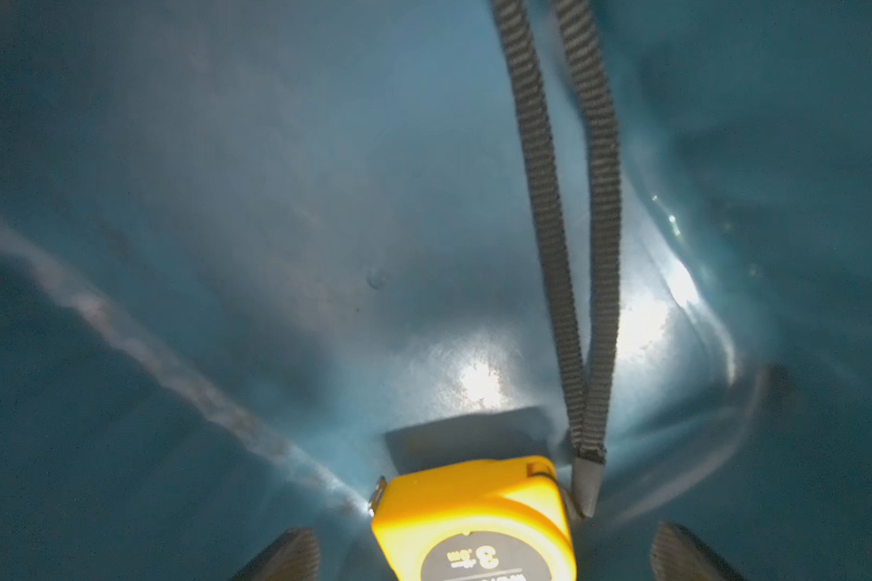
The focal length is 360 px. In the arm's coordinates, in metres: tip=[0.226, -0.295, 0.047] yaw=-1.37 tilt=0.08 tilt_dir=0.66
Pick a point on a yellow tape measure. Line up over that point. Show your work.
Yellow tape measure: pixel (475, 549)
Going straight down, the gripper lands at: (460, 509)
Gap right in the picture ≈ 0.004 m
Gap up in the picture ≈ -0.012 m
Picture right, in the arm's axes = (cos(yaw), sin(yaw)) = (cos(-1.37), sin(-1.37)) = (0.199, -0.980)
Picture up, in the arm's axes = (-sin(yaw), cos(yaw)) = (0.980, 0.199)
Move = gap right * picture right + gap up * picture up = 0.004 * (0.199, -0.980) + (-0.012) * (0.980, 0.199) = (-0.011, -0.006) m
Target = tip + move = (0.226, -0.295) + (-0.011, -0.006) = (0.215, -0.301) m
Length of the move = sqrt((-0.011)^2 + (-0.006)^2) = 0.013 m
Lined up before moving (within 0.02 m)? 0.013 < 0.02, so yes
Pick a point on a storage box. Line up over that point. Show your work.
Storage box: pixel (258, 239)
Going straight down, the gripper lands at: (460, 509)
Gap right in the picture ≈ -0.057 m
Gap up in the picture ≈ 0.066 m
Picture right, in the arm's axes = (cos(yaw), sin(yaw)) = (cos(-1.37), sin(-1.37)) = (0.199, -0.980)
Picture up, in the arm's axes = (-sin(yaw), cos(yaw)) = (0.980, 0.199)
Move = gap right * picture right + gap up * picture up = -0.057 * (0.199, -0.980) + 0.066 * (0.980, 0.199) = (0.053, 0.069) m
Target = tip + move = (0.226, -0.295) + (0.053, 0.069) = (0.279, -0.226) m
Length of the move = sqrt(0.053^2 + 0.069^2) = 0.087 m
Lined up before moving (within 0.02 m)? 0.087 >= 0.02, so no
